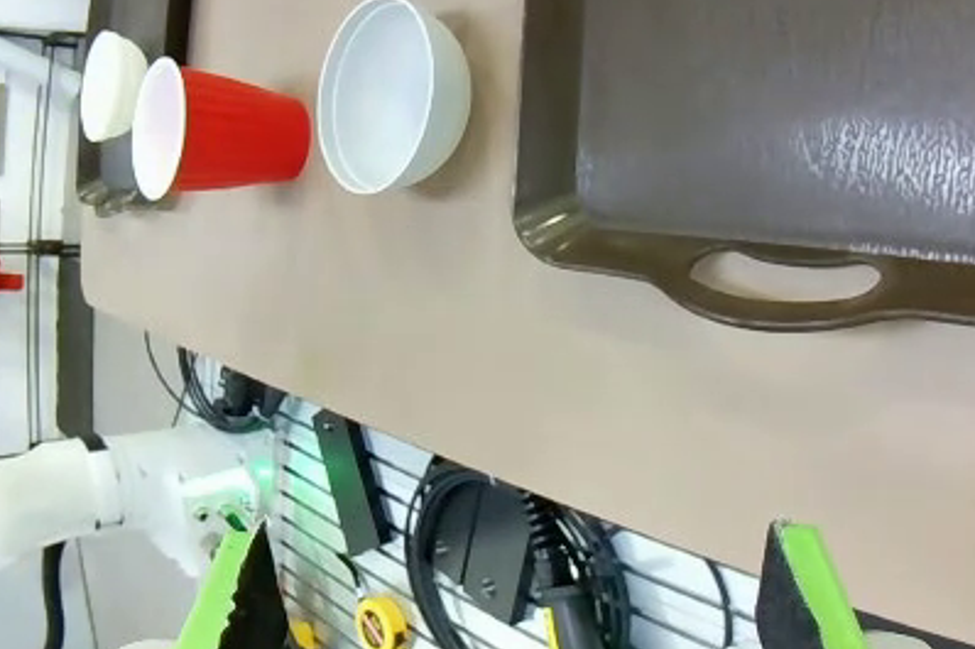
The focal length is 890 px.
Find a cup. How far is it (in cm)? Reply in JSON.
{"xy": [209, 128], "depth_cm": 56.1}
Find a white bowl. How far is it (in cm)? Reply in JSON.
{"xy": [393, 77], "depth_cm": 53.9}
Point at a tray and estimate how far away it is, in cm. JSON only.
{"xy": [834, 28], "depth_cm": 33.0}
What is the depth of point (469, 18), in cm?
49.7
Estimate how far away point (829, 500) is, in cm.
34.0
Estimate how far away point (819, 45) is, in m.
0.34
